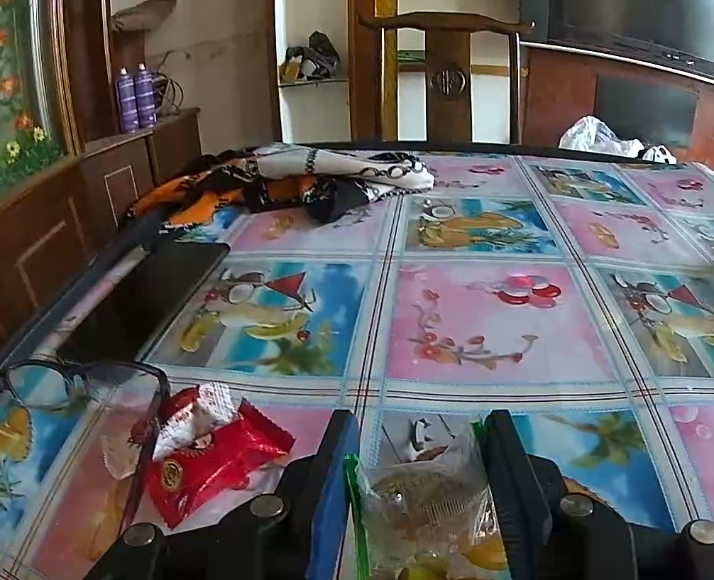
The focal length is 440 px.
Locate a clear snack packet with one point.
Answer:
[424, 505]

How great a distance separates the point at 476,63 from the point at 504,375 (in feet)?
5.065

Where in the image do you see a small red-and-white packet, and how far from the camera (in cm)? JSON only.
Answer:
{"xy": [190, 419], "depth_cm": 18.6}

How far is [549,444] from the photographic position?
17.6cm

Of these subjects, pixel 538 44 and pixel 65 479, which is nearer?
pixel 65 479

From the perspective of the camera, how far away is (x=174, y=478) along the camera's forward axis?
16.2cm

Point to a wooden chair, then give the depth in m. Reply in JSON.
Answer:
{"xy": [446, 64], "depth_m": 1.021}

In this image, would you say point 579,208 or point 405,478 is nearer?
point 405,478

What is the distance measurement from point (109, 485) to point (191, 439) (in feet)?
0.172

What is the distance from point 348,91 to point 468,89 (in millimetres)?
520

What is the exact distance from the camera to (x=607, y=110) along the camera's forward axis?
1.409 meters

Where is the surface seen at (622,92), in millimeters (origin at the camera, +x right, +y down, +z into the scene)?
(1011, -801, 1357)

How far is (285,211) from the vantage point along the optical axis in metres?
0.433

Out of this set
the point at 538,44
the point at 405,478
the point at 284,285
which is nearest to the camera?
the point at 405,478

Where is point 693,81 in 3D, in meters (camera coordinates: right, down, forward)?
(1.367, -0.914, 1.272)

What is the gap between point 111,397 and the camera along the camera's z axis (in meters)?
0.203

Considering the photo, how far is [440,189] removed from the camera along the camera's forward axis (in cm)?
46.1

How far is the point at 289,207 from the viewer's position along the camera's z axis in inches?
17.17

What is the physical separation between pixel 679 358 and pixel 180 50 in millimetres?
1839

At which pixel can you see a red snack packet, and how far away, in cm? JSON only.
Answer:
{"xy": [211, 462], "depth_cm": 16.6}

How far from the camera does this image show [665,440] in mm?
163
